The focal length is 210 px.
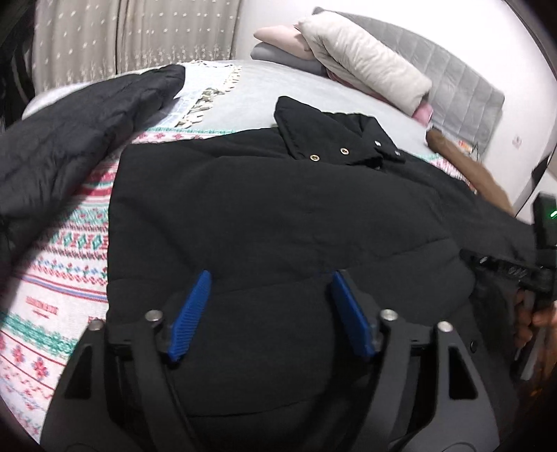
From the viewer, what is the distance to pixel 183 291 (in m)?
0.09

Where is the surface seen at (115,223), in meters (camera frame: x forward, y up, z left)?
(0.115, 0.001, 0.105)

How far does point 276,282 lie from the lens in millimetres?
122

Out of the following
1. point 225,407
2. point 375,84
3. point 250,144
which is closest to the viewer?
point 225,407

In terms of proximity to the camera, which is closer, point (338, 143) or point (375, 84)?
point (338, 143)

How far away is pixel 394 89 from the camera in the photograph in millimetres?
876

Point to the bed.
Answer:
(265, 87)

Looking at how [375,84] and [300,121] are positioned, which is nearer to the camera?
[300,121]

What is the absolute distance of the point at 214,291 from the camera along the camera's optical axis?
0.11 metres

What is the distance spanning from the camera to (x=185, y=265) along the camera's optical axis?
117 millimetres

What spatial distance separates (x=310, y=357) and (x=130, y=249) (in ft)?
0.39

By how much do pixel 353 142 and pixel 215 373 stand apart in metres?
0.28

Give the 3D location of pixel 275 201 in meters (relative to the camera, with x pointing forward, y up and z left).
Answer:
(0.153, 0.018, -0.002)

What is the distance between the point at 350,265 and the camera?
138 millimetres

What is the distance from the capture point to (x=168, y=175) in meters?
0.15

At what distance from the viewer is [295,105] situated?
0.896ft

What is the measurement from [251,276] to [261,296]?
0.058ft

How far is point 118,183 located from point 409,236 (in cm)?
24.2
